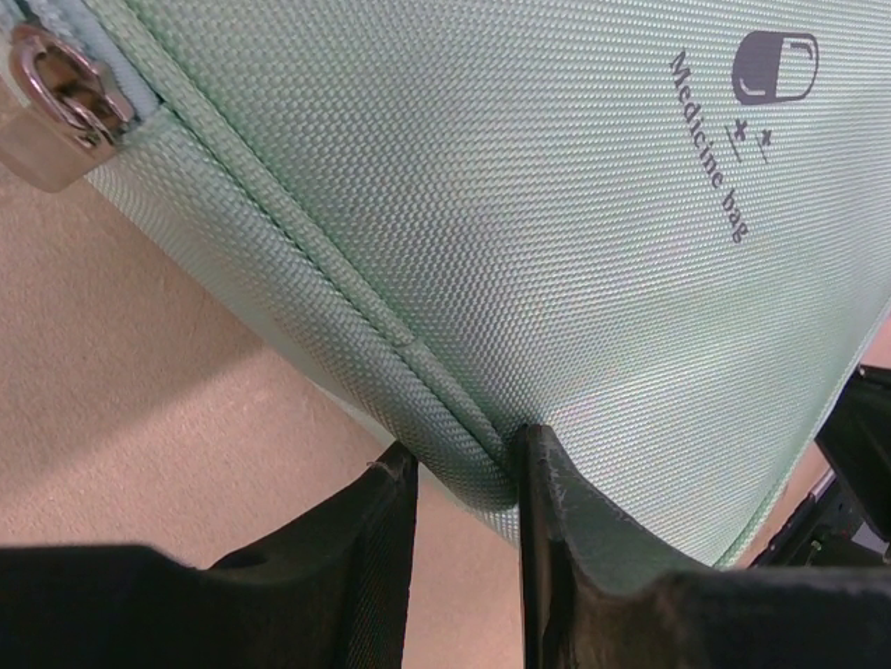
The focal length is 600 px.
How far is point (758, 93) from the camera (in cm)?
16.8
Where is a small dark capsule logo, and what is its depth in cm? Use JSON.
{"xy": [774, 67], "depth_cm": 17.0}
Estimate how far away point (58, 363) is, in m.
0.149
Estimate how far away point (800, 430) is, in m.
0.212
